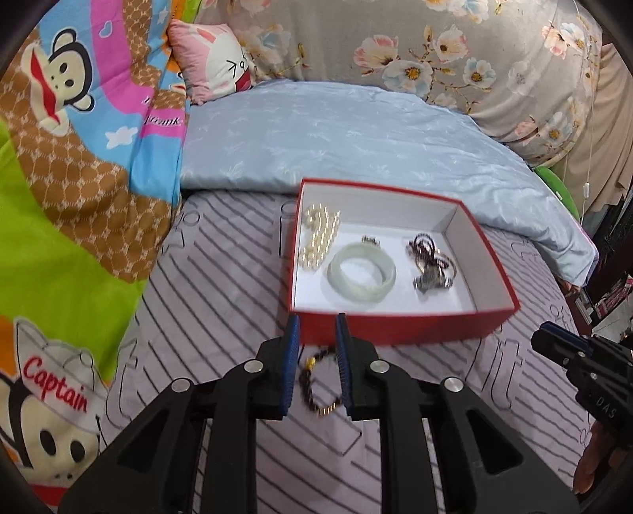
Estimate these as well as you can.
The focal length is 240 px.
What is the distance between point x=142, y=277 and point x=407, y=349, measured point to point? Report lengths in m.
0.348 metres

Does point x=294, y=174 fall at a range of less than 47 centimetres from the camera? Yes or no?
Yes

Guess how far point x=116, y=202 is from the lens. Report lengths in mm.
The camera is 259 millimetres from point x=116, y=202.

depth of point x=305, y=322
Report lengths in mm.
The depth is 176 millimetres.

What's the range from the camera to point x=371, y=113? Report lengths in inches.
It's roughly 25.9 inches from the lens.

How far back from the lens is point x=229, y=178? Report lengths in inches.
The depth is 13.0 inches.

